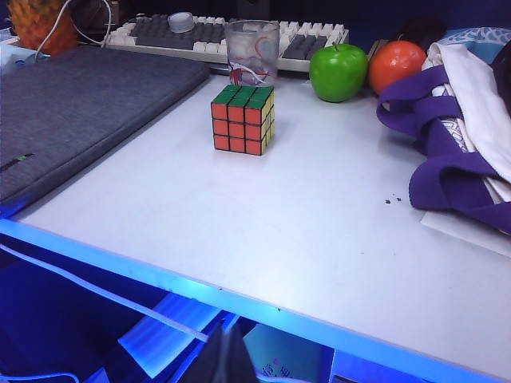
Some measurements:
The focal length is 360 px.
If you spun the picture half a turn, which of the purple fabric strap at column 448, row 181 or the cube at column 242, row 109 would sit higher in the frame? The purple fabric strap
Which is horizontally closer to the image's right edge, the cube at column 242, row 109 or the purple fabric strap at column 448, row 181? The purple fabric strap
Measuring distance in pixels from the image's bottom edge, which of the purple fabric strap at column 448, row 181 or the cube at column 242, row 109 is closer? The purple fabric strap
If the cube at column 242, row 109 should be pushed away from the purple fabric strap at column 448, row 181, do the fingers go on its left or right side in the camera image? Right
